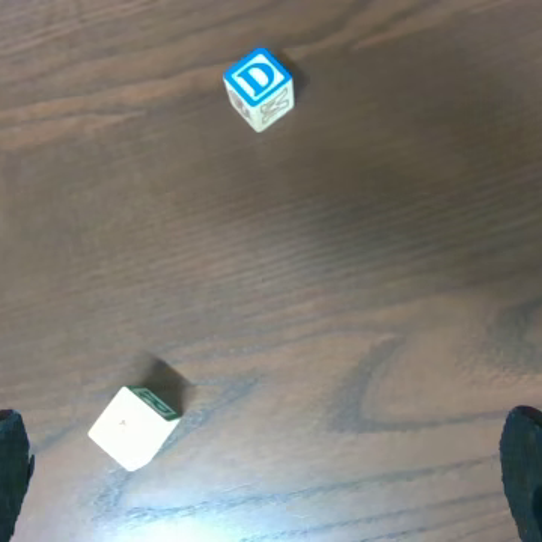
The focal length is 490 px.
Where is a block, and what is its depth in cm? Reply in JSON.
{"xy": [256, 80], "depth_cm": 27.7}
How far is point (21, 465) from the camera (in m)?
0.096
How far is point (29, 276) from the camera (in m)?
0.300
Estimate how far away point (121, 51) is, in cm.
32.7
